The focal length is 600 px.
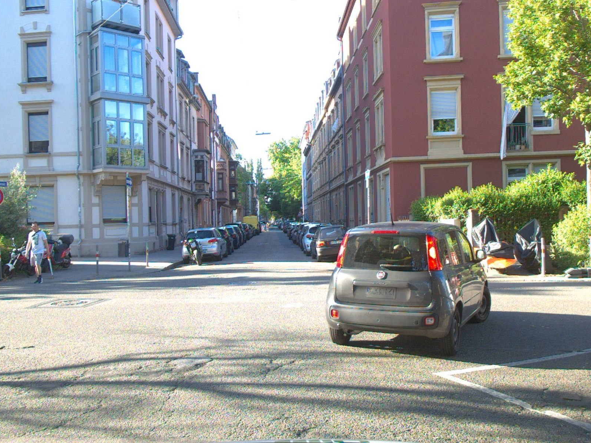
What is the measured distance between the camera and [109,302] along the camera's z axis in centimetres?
1183

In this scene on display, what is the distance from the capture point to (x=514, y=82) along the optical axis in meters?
18.1

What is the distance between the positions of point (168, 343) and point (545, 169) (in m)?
19.8

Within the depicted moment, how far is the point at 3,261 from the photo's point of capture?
760 inches

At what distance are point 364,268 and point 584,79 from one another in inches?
500

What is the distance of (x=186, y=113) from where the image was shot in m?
47.7

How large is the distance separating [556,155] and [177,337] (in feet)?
72.6

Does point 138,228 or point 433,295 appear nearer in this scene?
point 433,295

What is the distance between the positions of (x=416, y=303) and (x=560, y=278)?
9.83m

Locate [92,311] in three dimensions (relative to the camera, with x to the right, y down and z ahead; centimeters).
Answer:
(-366, 154, 1073)

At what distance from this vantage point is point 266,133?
51.1 m

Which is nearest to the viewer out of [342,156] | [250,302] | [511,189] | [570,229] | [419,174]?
[250,302]

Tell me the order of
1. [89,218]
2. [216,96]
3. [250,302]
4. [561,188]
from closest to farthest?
1. [250,302]
2. [561,188]
3. [89,218]
4. [216,96]

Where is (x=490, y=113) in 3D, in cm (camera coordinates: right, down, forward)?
(852, -451, 2606)

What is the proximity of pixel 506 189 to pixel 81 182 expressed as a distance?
19199mm

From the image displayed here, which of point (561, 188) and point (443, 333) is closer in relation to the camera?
point (443, 333)

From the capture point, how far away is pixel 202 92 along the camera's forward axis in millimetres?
55486

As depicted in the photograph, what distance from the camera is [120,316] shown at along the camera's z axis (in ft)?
32.9

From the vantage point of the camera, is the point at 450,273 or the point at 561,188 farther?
the point at 561,188

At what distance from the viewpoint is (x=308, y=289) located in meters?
13.1

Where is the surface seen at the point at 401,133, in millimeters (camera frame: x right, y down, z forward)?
(4723, -3710, 26520)

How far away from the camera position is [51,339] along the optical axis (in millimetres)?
8493

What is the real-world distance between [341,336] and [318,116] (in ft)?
189
